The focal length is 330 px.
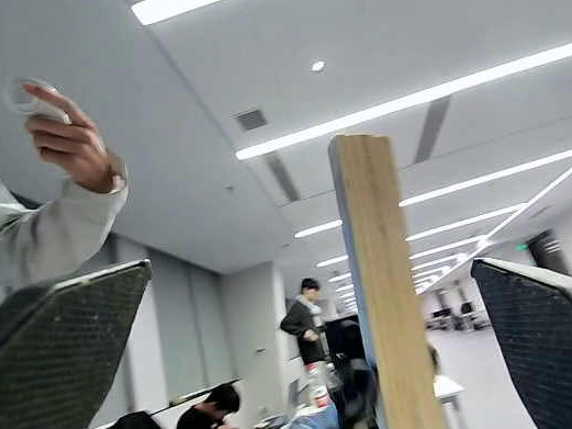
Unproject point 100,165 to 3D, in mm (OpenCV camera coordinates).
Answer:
(-242, -63, 463)

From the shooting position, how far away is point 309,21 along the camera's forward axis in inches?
73.16

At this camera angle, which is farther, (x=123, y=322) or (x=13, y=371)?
(x=123, y=322)

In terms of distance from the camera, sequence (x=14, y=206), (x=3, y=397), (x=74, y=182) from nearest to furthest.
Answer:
(x=3, y=397) → (x=74, y=182) → (x=14, y=206)

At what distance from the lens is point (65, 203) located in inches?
19.98

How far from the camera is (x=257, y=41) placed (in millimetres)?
1917

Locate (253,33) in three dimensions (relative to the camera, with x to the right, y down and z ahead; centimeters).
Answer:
(-16.8, -93.9, 187.8)

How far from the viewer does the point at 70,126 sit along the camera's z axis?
0.418 meters

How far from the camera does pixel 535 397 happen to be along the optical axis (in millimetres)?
67

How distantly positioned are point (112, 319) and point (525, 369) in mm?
95

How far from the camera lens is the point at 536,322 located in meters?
0.066

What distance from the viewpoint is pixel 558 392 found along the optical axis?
59 millimetres

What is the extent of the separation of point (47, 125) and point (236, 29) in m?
1.675

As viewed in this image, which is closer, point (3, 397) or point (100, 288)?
point (3, 397)

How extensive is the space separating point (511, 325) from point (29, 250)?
664 mm

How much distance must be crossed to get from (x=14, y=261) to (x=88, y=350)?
63.9 cm

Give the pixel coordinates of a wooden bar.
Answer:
(387,300)

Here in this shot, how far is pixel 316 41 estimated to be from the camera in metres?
1.956
